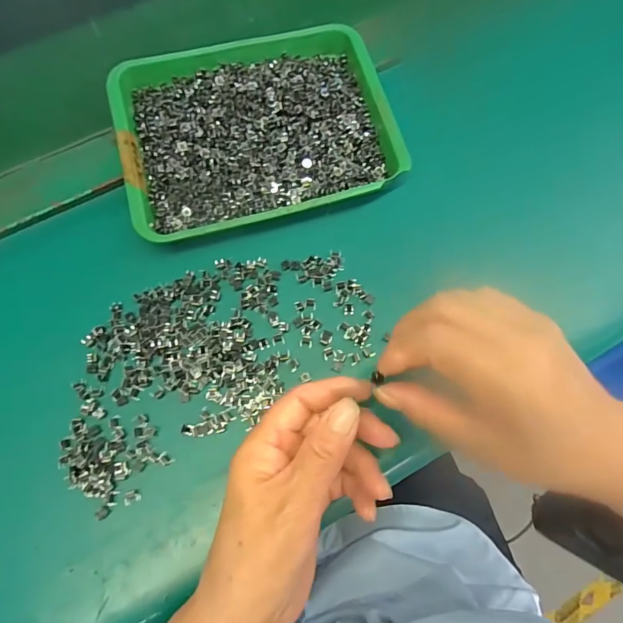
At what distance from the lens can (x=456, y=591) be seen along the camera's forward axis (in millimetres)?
359

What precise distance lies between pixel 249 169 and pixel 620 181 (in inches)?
16.54

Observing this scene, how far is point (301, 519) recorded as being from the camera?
197 mm

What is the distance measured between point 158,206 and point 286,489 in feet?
0.769

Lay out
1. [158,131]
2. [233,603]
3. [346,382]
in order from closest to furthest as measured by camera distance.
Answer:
[233,603] → [346,382] → [158,131]

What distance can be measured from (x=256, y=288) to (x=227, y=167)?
0.328 feet

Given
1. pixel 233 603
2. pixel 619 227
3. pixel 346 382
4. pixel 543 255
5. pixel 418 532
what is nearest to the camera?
pixel 233 603

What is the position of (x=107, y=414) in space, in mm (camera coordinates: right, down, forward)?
(-138, 69, 288)

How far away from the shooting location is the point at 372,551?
403 mm

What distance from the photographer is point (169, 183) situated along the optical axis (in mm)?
333

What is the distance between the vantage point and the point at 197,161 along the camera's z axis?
334mm

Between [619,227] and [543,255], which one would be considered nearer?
[619,227]

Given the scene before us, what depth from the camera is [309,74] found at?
35.8 centimetres

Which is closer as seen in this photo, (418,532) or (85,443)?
(85,443)

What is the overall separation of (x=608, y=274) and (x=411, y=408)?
42.9 centimetres

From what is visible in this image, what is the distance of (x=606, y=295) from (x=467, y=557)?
1.132ft

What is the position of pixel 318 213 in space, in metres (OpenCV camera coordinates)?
(0.005, -0.075, 0.327)

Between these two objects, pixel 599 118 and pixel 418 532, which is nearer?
pixel 418 532

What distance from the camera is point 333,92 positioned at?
35.1cm

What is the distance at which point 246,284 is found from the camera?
32.0 cm

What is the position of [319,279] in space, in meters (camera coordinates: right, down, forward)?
(0.006, -0.024, 0.319)

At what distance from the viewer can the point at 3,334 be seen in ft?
1.449

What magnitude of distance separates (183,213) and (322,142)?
0.123 m
